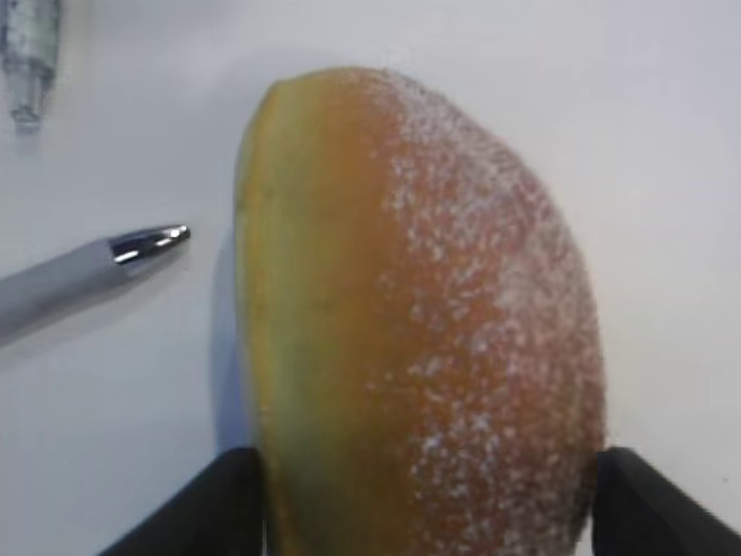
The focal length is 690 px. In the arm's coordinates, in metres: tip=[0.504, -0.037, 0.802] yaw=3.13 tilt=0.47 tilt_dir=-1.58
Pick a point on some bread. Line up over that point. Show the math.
Bread: at (418, 306)
Spot straight below the gripper: (430, 498)
Error right in the picture ≈ -0.002 m
Error up in the picture ≈ 0.031 m
Picture right, in the arm's axes = (cos(yaw), sin(yaw)) = (cos(3.13), sin(3.13)) = (-1.000, 0.012)
Picture up, in the arm's axes = (-sin(yaw), cos(yaw)) = (-0.012, -1.000)
Move = error right × picture right + error up × picture up = -0.002 × (-1.000, 0.012) + 0.031 × (-0.012, -1.000) = (0.002, -0.031) m
Goal = tip + move = (0.504, -0.037) + (0.002, -0.031) = (0.506, -0.068) m
Distance to move = √(0.002² + (-0.031)²) = 0.031 m
Lined up before the move (within 0.02 m)? 0.031 ≥ 0.02, so no
